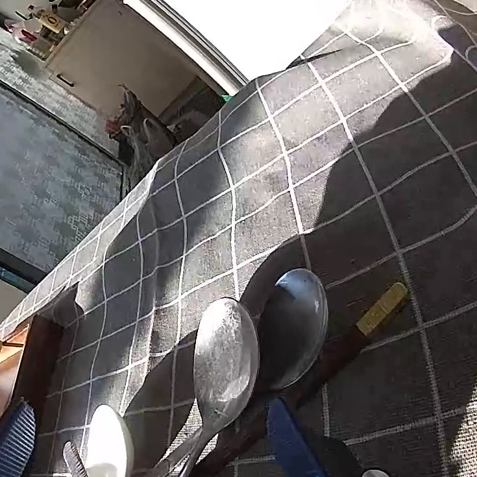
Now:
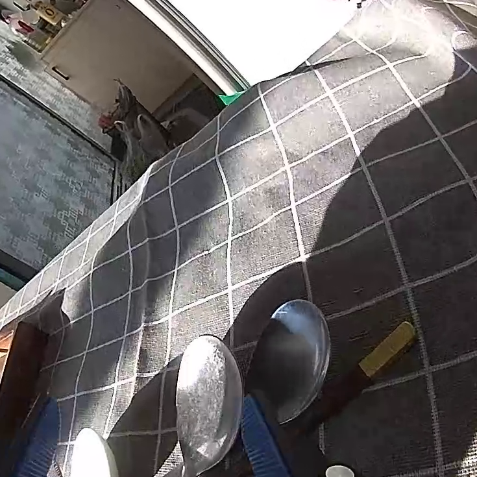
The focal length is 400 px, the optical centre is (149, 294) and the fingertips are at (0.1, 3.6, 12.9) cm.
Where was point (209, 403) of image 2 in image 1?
[226, 365]
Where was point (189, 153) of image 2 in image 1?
[192, 147]
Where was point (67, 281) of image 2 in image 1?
[80, 275]
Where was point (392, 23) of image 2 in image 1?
[378, 15]
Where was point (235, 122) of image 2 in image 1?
[235, 116]
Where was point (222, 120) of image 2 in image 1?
[223, 114]
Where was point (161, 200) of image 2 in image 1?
[168, 193]
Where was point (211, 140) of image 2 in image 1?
[213, 134]
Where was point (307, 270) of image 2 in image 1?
[305, 242]
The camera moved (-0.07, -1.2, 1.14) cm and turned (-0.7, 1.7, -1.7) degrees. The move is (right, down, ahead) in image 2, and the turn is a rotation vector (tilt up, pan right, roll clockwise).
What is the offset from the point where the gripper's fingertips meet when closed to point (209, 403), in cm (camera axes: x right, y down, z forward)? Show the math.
Match in image 1: (226, 365)
Lens distortion: small
Corrected for the turn = (226, 365) rotated by (0.7, -1.7, 1.7) degrees = (212, 362)
Shift in y = 362 - 403 = -41 px
Pixels from centre = 362 - 294 = 68 px
Depth = (focal length · move down - pixels from centre · move ahead) / shift = (400 · (-1.2) - 68 · 1.14) / (-41) = (-480 - 77.52) / (-41) = -557.52 / (-41) = 13.6 cm
Right of the camera = (x - centre x) · depth / focal length = (209 - 149) · 13.6 / 400 = 2.0 cm
Down from the camera = (y - centre y) · depth / focal length = (403 - 294) · 13.6 / 400 = 3.7 cm
Offset = (right, down, depth) - fingertips = (2.0, 3.7, 13.6) - (0.1, 3.6, 12.9) = (1.9, 0.1, 0.7) cm
Is that point where the fingertips would close? maybe
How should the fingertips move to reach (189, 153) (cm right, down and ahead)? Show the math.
Match in image 1: (192, 147)
Lens distortion: too large to triangulate
Depth ≈ 27.3 cm
Right of the camera ≈ 2.9 cm
Down from the camera ≈ -10.1 cm
Offset = (right, down, depth) - fingertips = (2.9, -10.1, 27.3) - (0.1, 3.6, 12.9) = (2.8, -13.7, 14.4) cm
Is that point where the fingertips would close? no
